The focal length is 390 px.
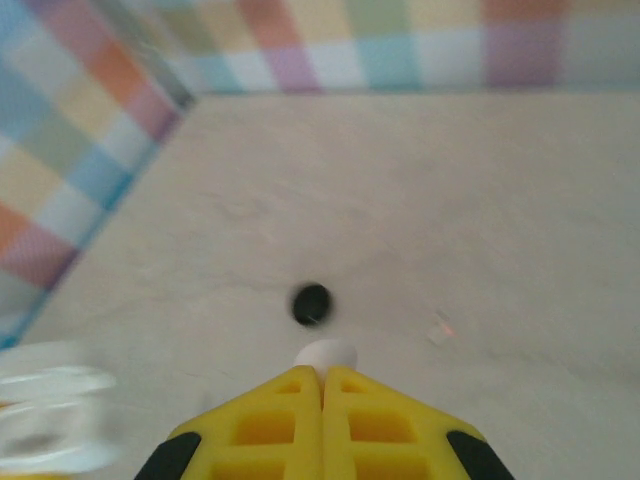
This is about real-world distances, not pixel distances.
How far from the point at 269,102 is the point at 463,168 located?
1.253ft

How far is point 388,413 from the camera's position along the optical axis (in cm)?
7.0

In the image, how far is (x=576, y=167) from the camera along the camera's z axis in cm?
41.6

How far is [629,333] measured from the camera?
32.1cm

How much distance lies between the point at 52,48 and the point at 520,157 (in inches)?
28.34

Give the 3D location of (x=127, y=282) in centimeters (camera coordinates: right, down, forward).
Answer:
(-28.0, 6.1, 58.4)

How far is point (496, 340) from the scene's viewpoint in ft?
1.168

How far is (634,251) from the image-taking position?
1.157 ft

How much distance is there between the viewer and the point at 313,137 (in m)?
0.601

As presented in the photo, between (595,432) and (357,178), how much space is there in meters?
0.359

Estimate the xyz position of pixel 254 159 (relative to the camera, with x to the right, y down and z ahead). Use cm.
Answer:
(-9.7, -13.1, 62.7)

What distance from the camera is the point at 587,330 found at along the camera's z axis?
0.334m

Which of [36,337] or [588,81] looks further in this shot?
[36,337]

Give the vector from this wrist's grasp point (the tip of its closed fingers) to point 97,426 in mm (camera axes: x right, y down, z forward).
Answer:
(-78, 30, 45)

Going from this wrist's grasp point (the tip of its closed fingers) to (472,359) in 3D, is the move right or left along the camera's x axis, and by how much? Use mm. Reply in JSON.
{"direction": "right", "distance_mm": 141}

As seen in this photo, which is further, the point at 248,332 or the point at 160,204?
the point at 160,204

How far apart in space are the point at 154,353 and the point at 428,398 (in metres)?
0.337

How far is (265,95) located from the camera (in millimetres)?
716

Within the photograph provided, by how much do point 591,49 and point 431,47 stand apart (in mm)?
182

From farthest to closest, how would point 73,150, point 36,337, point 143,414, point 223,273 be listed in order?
point 73,150 > point 36,337 > point 223,273 > point 143,414

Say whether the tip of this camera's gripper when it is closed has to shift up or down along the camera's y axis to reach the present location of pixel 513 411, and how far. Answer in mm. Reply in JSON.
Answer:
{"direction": "down", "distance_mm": 106}

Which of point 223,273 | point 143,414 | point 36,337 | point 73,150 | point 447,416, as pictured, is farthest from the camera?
point 73,150

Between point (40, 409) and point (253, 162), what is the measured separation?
51.9cm

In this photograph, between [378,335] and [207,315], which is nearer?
[378,335]

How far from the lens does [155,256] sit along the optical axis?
1.944 feet

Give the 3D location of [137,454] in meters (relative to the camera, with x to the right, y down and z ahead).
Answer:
(-0.195, 0.234, 0.428)

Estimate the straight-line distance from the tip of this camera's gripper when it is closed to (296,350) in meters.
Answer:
0.343
